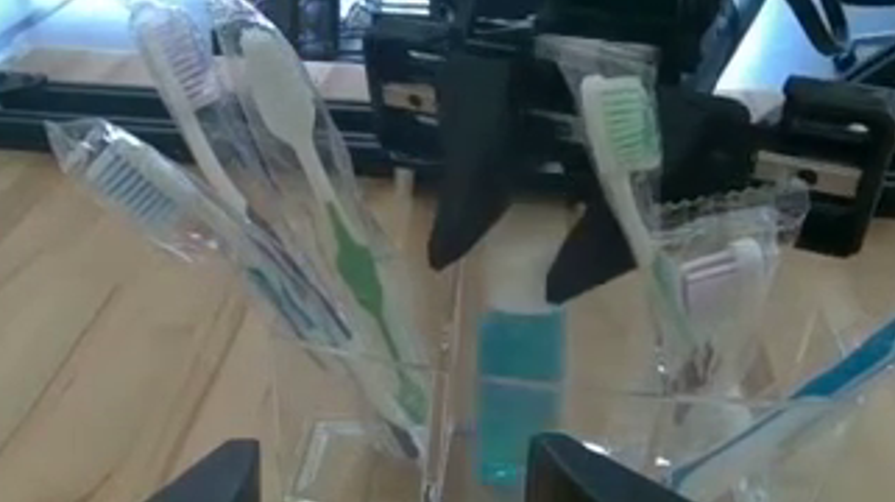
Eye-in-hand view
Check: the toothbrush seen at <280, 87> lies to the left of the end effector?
Yes
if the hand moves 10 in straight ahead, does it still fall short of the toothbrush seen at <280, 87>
No
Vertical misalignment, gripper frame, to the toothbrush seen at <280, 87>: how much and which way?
Up by 1.1 in
